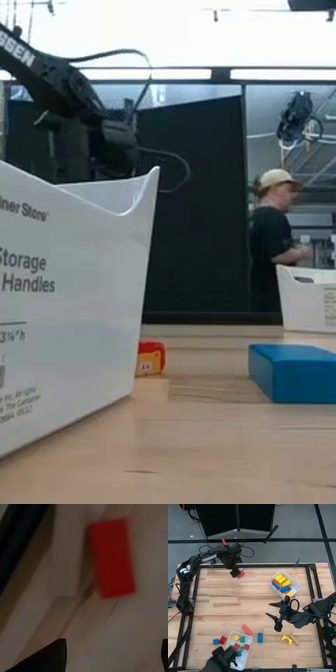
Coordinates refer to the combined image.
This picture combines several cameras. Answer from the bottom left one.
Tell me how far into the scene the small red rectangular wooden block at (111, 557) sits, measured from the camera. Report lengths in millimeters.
Roughly 159 mm
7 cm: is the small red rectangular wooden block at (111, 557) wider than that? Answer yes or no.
No
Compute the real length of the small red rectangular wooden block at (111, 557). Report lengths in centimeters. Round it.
Roughly 6 cm
